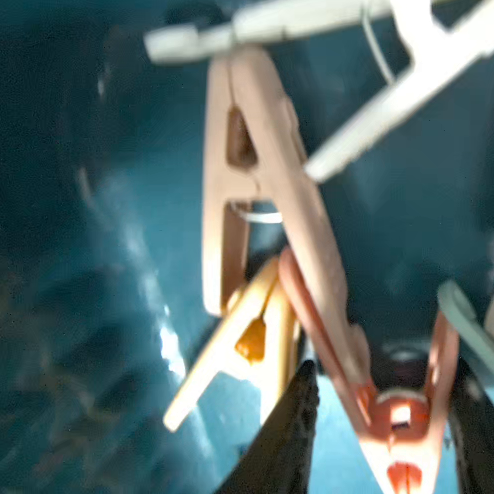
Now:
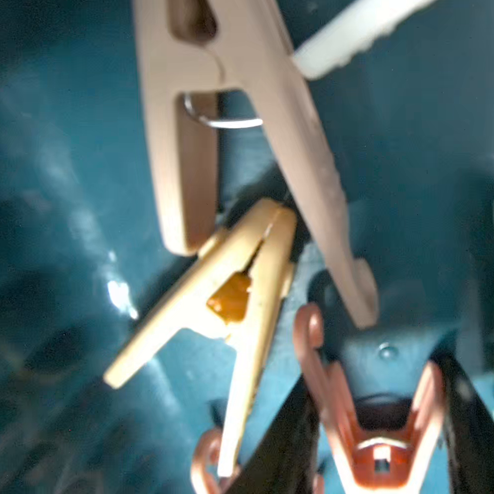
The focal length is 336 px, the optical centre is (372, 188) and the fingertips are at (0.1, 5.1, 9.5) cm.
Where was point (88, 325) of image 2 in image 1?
[146, 370]
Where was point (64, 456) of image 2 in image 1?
[115, 493]
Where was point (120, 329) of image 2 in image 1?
[168, 375]
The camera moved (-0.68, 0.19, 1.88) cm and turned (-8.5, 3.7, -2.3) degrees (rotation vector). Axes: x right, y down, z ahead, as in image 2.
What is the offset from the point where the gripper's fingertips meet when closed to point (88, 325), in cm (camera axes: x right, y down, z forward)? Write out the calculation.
In image 1: (146, 370)
Lens distortion: small
Corrected for the turn = (146, 370) rotated by (8.5, -3.7, 2.3) degrees = (123, 307)
Disparity in x = 123 - 88 = 35 px
Pixels from centre = 123 - 372 = -249 px
Depth = (focal length * move right - pixels from centre * move ahead) / disparity = (336 * (-0.68) - (-249) * 1.88) / 35 = (-228.48 - (-468.12)) / 35 = 239.64 / 35 = 6.8 cm
Right of the camera ≈ -5.7 cm
Down from the camera ≈ 2.6 cm
Offset = (right, down, depth) - fingertips = (-5.7, 2.6, 6.8) - (0.1, 5.1, 9.5) = (-5.8, -2.5, -2.7) cm
Would closing now pinch that exact spot? no
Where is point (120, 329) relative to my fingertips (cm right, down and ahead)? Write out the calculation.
In image 1: (168, 375)
Lens distortion: small, but non-square pixels can throw off triangulation
Depth by eye ≈ 8.2 cm
Right of the camera ≈ -6.2 cm
Down from the camera ≈ 3.2 cm
Offset = (right, down, depth) - fingertips = (-6.2, 3.2, 8.2) - (0.1, 5.1, 9.5) = (-6.3, -1.9, -1.3) cm
Would closing now pinch that exact spot? no
